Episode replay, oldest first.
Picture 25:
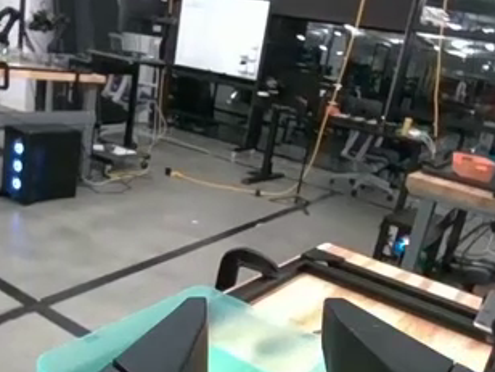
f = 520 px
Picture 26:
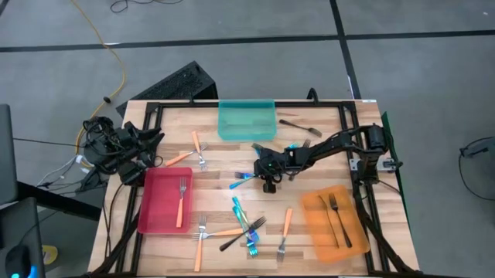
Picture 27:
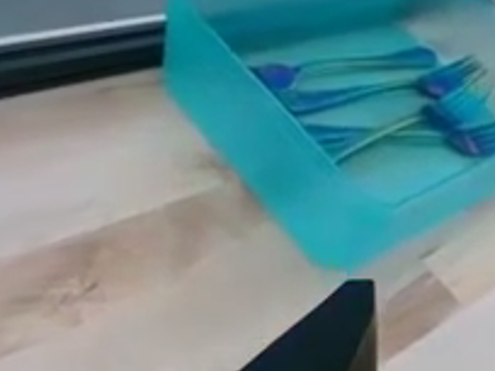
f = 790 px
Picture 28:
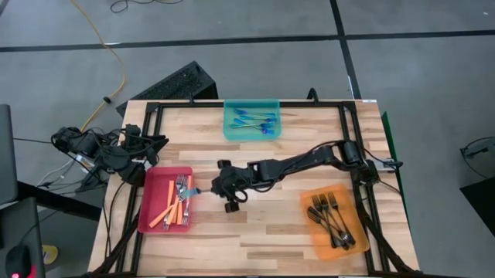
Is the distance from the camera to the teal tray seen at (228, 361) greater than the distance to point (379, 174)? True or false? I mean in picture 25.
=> False
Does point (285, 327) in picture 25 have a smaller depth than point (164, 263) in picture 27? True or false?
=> False
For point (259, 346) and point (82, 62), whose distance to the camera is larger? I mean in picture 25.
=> Point (82, 62)
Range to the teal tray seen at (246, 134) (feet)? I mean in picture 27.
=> 1.4 ft
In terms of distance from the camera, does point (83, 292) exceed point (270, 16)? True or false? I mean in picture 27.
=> False
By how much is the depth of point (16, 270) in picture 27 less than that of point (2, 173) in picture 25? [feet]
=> 9.1 ft
